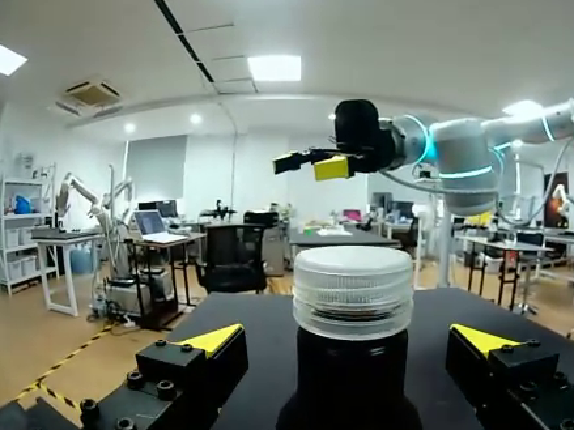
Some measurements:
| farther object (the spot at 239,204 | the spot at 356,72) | spot at 239,204 |
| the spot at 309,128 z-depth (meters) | 4.42 |
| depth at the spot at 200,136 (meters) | 4.69 |
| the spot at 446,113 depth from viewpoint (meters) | 3.12 |
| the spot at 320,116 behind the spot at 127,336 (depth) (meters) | 1.89 |
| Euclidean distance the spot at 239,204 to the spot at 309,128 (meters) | 1.69 |
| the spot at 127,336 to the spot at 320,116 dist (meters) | 3.63 |
